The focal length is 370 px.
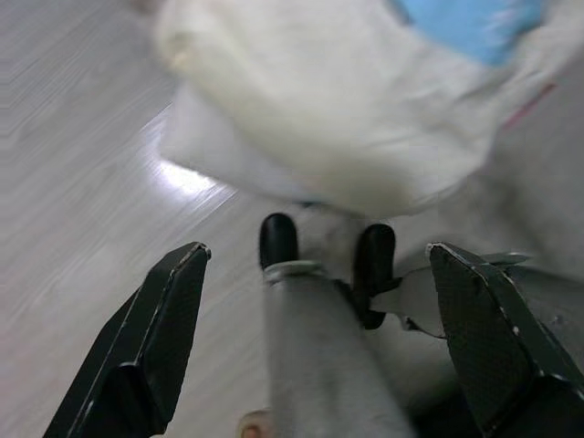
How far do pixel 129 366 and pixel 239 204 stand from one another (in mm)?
585

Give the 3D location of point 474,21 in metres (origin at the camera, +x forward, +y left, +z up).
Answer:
(0.202, -0.097, 0.105)

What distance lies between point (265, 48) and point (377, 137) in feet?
0.298

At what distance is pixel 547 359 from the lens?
0.219 ft

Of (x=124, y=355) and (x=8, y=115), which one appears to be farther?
(x=8, y=115)

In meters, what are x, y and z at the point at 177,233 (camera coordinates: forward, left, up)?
(0.629, 0.201, -0.029)

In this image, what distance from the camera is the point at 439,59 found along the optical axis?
21.1cm

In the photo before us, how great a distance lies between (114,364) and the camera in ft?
0.219

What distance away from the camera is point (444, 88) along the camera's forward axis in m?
0.220

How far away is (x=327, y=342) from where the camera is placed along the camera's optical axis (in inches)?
8.01

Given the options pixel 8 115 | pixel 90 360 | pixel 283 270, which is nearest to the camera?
pixel 90 360

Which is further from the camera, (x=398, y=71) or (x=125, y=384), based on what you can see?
(x=398, y=71)

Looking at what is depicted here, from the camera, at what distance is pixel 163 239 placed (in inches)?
24.70

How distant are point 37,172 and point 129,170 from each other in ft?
0.476

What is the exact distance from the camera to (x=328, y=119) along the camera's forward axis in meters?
0.246

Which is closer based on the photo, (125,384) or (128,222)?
(125,384)

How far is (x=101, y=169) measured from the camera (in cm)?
61.6

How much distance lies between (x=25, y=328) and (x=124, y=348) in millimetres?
702

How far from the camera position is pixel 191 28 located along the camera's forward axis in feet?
0.791

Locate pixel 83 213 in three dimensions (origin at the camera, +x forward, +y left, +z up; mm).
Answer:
(615, 354, 3)

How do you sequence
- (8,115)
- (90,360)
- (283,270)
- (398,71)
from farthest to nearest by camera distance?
(8,115) → (283,270) → (398,71) → (90,360)

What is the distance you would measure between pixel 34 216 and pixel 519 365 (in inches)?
28.24
